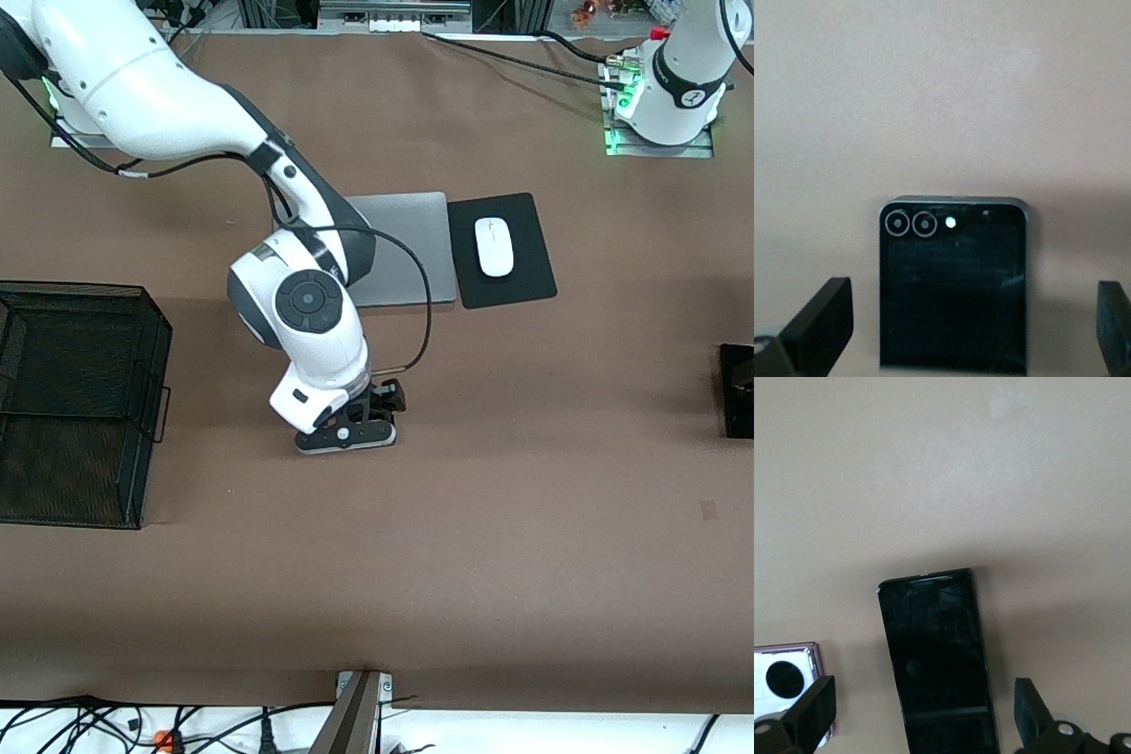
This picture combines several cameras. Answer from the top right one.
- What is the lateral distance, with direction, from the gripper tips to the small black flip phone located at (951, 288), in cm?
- Left: 1.4 centimetres.
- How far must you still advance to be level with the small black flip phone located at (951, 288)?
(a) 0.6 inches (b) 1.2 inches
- b
